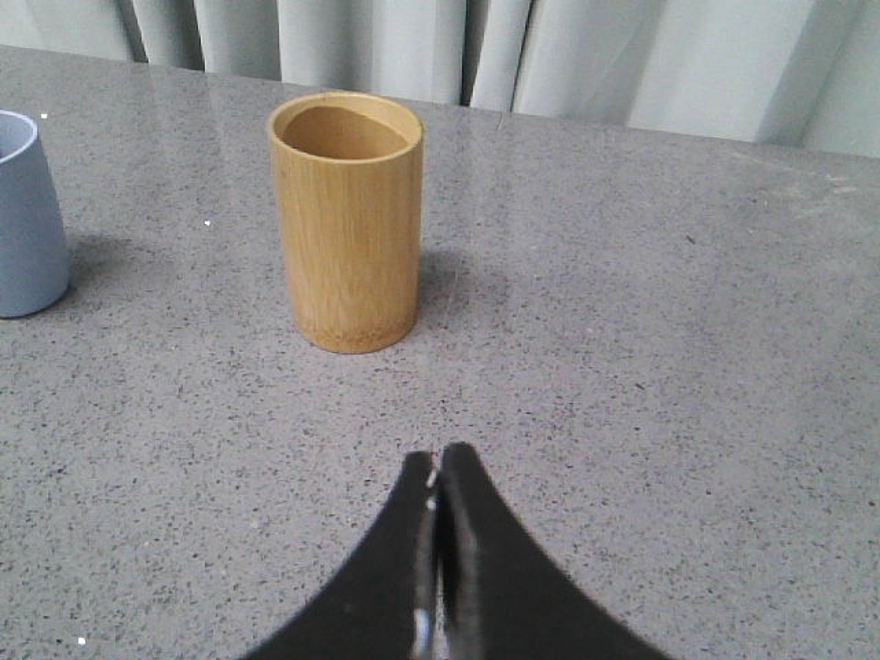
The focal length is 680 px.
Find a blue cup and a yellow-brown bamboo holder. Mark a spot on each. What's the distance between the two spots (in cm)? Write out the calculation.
Blue cup: at (35, 264), depth ≈ 39.7 cm
Yellow-brown bamboo holder: at (347, 147), depth ≈ 39.7 cm
Offset in the image plane ≈ 19.3 cm
Depth offset = 39.7 − 39.7 = 0.0 cm
Total distance = √(offset in the image plane² + depth offset²) = √(19.3² + 0.0²) = 19.3 cm
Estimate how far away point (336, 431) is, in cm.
36.3
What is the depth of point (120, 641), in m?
0.28
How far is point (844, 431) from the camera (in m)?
0.38
